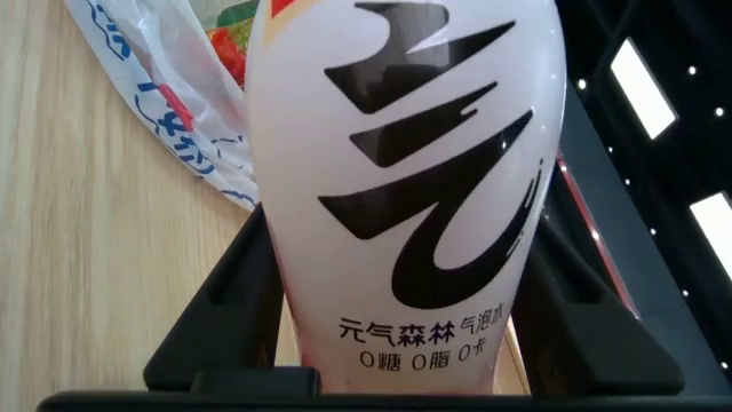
Guess how far the bottle located at <413, 182> is from the lens. In cm, please. Format: JSON
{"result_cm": 6.3}

Length of the straight line joining the spot at pixel <573, 381> and the bottle located at <413, 182> in cm? Format: JSON
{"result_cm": 5.0}

What's the as-the-crow-flies distance from the spot at pixel <491, 331> to the spot at pixel <439, 372> in cm? Format: JSON
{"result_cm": 1.5}

What's the camera depth reading for the spot at pixel <439, 372> in cm? Format: JSON
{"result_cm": 8.6}

Say which is more distant from the camera: the spot at pixel <336, 98> or the spot at pixel <491, 331>. Format: JSON
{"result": "spot at pixel <491, 331>"}

Is the spot at pixel <573, 381> in excess of 3 cm from the lens? Format: JSON
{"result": true}

